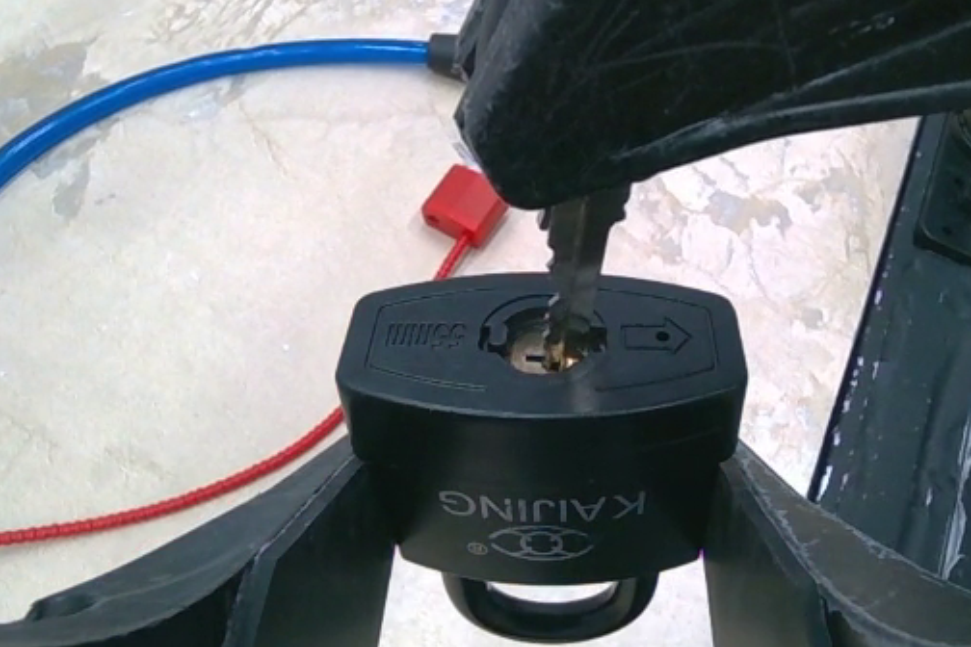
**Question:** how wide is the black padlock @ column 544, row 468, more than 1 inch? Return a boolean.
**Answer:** true

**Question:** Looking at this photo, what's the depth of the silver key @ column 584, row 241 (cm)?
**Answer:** 10.0

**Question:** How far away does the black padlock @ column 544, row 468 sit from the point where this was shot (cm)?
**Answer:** 11.2

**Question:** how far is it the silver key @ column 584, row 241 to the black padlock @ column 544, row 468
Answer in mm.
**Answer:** 32

